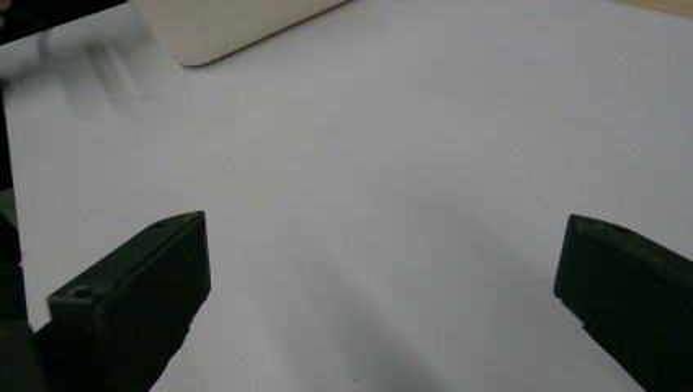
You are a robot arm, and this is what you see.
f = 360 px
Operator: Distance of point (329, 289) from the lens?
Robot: 181 millimetres
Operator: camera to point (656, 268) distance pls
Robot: 62 millimetres
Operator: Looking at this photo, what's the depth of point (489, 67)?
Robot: 283 millimetres
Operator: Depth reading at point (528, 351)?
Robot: 148 millimetres
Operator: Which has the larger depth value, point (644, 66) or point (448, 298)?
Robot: point (644, 66)
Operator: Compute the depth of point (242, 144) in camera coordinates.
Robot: 267 millimetres
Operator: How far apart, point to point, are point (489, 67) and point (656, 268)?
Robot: 257 millimetres
